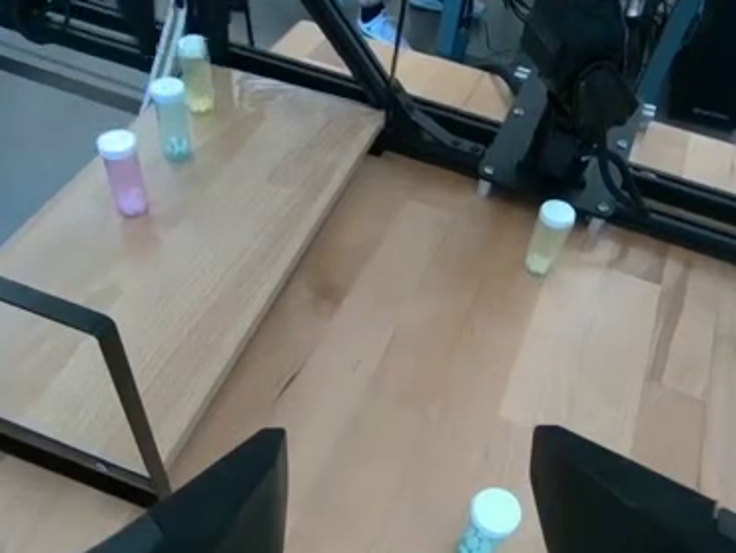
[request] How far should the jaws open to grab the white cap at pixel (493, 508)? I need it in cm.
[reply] Just about 2.8 centimetres.
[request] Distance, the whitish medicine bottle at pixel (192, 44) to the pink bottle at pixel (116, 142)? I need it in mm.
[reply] 146 millimetres or so.
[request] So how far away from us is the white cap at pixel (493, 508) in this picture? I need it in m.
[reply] I'd estimate 0.354 metres.
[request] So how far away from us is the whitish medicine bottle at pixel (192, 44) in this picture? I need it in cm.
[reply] Looks like 53.9 centimetres.
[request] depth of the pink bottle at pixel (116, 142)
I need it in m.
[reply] Depth: 0.449 metres.
